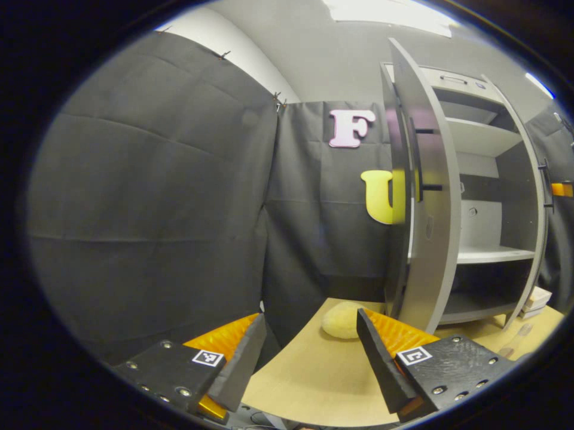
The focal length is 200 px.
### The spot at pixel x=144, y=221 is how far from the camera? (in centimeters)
52.7 cm

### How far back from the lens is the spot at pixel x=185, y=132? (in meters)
0.652 m

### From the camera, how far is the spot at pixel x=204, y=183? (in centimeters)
76.1 cm

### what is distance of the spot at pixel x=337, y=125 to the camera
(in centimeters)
110.1 cm

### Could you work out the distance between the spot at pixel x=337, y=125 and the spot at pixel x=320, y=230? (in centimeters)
78.7 cm

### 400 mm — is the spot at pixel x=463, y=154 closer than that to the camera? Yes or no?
no

